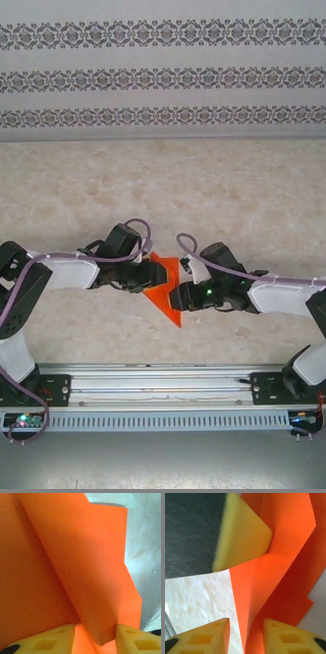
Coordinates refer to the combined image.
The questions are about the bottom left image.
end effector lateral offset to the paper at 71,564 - left 1.2 cm
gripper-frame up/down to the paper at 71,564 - up 4.7 cm
